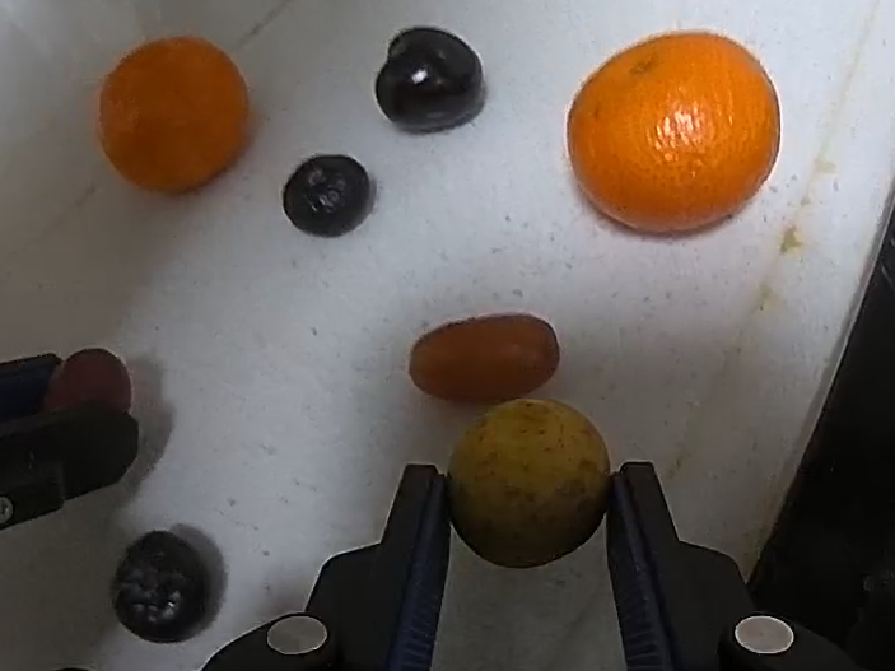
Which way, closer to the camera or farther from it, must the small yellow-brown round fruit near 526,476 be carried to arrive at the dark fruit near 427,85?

Farther

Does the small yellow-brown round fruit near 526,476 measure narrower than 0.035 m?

Yes

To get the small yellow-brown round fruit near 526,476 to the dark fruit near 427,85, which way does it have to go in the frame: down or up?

Up

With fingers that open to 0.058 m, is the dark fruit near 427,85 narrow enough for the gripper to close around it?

Yes

